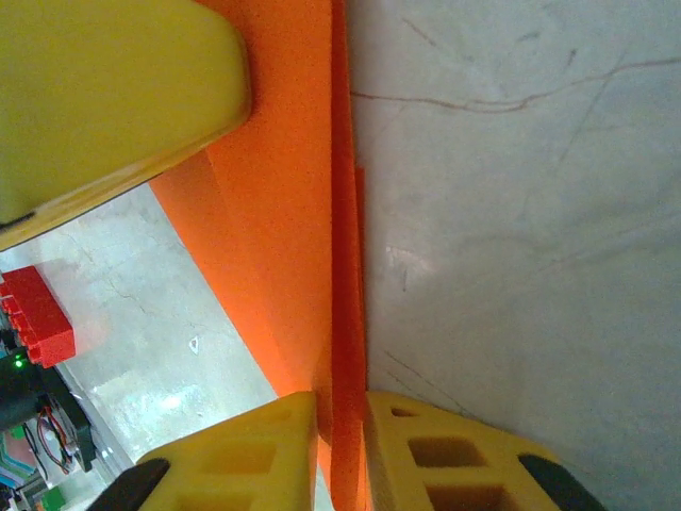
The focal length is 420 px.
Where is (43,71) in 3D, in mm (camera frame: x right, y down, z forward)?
(-34, -21, 48)

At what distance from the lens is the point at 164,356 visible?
0.170 metres

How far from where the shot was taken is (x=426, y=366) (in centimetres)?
7.8

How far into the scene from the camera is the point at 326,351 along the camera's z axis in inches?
3.43

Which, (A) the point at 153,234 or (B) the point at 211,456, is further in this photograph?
(A) the point at 153,234

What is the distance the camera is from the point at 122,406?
24.1cm

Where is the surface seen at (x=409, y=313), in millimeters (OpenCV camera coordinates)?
(14, 10, 77)

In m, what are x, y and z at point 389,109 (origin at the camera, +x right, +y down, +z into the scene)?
(0.009, -0.024, 0.067)

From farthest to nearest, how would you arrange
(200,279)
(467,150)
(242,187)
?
(200,279) → (242,187) → (467,150)

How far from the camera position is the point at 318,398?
9.3 centimetres

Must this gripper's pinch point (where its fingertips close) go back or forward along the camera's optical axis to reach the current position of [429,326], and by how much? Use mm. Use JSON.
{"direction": "back", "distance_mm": 18}

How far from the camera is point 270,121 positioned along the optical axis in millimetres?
75

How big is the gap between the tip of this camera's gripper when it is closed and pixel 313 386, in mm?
9

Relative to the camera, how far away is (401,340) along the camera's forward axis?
0.264 feet

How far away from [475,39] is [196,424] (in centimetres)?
16.7

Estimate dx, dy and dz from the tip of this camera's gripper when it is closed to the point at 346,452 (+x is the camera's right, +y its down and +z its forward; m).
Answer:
(0.001, 0.010, 0.002)

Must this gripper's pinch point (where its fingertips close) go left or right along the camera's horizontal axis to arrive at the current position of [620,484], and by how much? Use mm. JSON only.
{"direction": "right", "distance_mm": 40}

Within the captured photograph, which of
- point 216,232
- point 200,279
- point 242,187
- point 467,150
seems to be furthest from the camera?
point 200,279

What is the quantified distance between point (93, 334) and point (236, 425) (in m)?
0.204

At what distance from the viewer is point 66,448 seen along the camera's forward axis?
0.358 metres

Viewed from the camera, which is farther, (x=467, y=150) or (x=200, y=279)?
(x=200, y=279)

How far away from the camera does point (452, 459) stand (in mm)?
71

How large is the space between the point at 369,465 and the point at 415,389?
2.0 centimetres

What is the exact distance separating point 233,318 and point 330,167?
0.203 ft

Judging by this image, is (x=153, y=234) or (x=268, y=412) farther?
(x=153, y=234)

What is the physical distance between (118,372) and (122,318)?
0.166 feet
